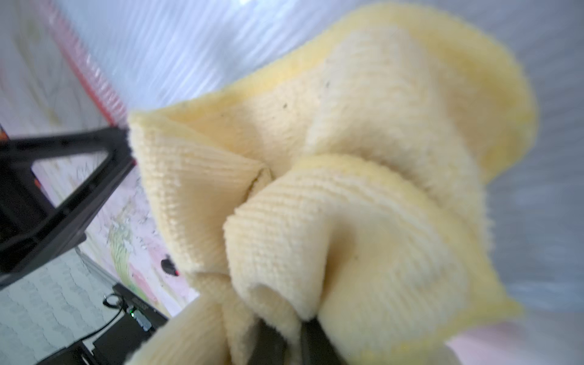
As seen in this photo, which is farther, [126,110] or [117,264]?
[117,264]

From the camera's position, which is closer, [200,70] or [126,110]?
[200,70]

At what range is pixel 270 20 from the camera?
0.205ft

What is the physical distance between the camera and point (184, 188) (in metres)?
0.061

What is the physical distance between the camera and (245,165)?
6.9 centimetres

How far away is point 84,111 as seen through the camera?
15.3 cm

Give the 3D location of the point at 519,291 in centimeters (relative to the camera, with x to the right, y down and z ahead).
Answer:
(7.0, 3.2, 6.2)

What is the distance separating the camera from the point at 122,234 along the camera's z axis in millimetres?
234

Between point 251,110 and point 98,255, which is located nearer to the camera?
point 251,110

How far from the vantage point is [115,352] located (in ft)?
1.004

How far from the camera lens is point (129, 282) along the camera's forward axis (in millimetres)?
325

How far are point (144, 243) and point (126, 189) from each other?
0.206ft

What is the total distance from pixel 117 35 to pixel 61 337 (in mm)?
752

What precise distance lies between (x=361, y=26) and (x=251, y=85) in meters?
0.036

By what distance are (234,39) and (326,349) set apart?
9.8 centimetres

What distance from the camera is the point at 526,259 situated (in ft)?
0.189

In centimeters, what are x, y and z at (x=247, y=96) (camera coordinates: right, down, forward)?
(-1.4, -2.7, 7.0)

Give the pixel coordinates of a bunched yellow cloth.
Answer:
(348, 189)
